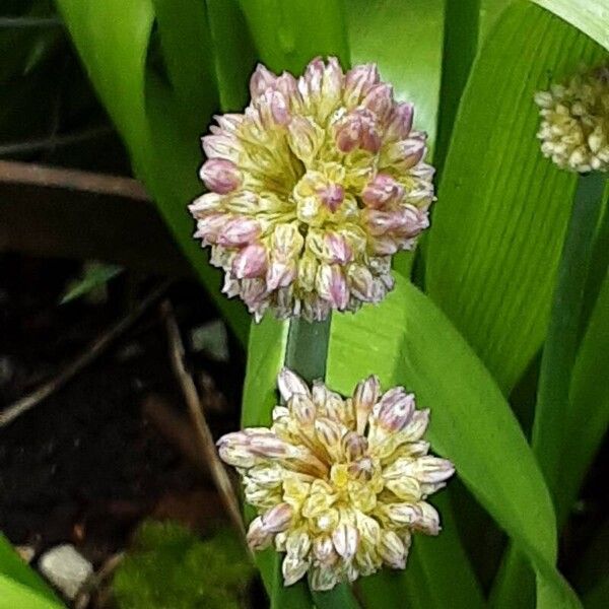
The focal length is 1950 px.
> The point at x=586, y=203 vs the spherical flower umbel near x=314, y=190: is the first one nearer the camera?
No
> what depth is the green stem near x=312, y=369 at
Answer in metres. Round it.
Its depth is about 0.29 m.
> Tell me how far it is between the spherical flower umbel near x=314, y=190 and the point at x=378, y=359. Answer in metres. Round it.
Somewhere around 0.10 m.
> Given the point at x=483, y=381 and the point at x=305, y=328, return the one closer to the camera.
Pretty sure it's the point at x=305, y=328.
